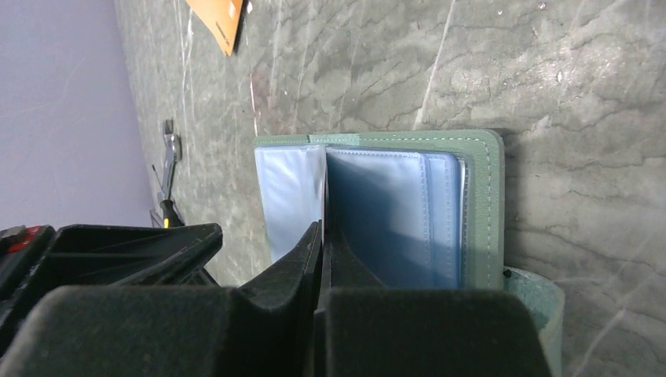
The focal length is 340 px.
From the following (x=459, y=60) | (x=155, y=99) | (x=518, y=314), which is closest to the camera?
(x=518, y=314)

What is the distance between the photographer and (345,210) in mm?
159

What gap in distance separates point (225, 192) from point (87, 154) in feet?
1.552

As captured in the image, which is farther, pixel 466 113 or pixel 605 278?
pixel 466 113

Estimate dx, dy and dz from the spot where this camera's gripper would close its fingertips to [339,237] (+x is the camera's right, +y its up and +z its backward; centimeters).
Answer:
(0.6, 0.1, 2.8)

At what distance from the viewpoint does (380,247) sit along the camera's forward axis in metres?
0.142

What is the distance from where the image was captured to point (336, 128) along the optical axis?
0.157 m

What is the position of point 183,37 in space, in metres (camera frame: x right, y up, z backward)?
(-0.142, 0.137, -0.309)

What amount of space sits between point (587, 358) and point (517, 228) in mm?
38

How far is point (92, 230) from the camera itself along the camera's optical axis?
183mm

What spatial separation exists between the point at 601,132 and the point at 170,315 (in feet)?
0.306

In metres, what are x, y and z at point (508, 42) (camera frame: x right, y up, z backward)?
(0.045, 0.039, -0.091)

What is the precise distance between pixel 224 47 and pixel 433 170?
185 mm

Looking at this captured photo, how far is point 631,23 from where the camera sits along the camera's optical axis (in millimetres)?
71

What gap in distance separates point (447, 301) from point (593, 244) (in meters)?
0.075

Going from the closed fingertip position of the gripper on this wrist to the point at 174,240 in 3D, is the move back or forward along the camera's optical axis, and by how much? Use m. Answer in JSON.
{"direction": "forward", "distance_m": 0.041}

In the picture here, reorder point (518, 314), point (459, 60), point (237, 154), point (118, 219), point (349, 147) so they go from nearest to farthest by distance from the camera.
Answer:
1. point (518, 314)
2. point (459, 60)
3. point (349, 147)
4. point (237, 154)
5. point (118, 219)

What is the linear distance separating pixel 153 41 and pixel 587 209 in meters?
0.462

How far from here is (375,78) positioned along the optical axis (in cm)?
13.2

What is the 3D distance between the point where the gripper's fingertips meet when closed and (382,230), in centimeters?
2.5

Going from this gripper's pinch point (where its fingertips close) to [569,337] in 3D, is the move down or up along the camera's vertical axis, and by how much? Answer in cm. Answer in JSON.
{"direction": "down", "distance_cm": 2.3}

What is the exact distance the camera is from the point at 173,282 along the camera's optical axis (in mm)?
180

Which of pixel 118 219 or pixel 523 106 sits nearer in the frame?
pixel 523 106

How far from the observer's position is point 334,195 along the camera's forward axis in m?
0.164

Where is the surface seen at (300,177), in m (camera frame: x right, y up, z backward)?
(-0.021, 0.005, -0.184)

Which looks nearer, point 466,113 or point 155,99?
point 466,113

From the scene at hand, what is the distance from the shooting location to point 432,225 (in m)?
0.117
